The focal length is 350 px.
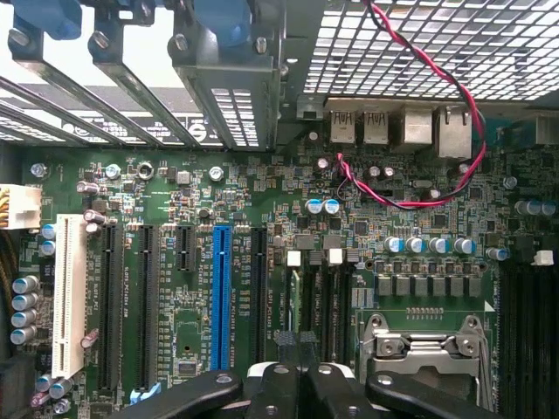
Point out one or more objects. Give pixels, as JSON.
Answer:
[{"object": "ram", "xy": [296, 298]}]

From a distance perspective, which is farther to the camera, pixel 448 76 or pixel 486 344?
pixel 486 344

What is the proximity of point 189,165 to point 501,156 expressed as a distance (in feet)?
0.597

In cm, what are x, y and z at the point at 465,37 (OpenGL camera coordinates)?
(5.9, 5.6, -10.8)

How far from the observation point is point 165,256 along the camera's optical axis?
7.64 inches

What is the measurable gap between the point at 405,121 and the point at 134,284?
0.169 meters

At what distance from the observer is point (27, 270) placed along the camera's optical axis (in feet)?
0.627

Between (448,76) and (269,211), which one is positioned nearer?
(448,76)

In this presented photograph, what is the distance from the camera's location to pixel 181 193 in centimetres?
19.5

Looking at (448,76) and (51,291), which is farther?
(51,291)

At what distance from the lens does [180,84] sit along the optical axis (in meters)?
0.105

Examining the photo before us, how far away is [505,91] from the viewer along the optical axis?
15.3 cm

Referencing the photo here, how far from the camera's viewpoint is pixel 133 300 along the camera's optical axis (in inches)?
7.59

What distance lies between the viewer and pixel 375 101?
0.165 metres

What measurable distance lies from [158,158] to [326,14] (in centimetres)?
13.0

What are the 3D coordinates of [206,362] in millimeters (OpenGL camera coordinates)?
(-41, -84, -193)

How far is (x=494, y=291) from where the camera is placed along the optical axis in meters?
0.198
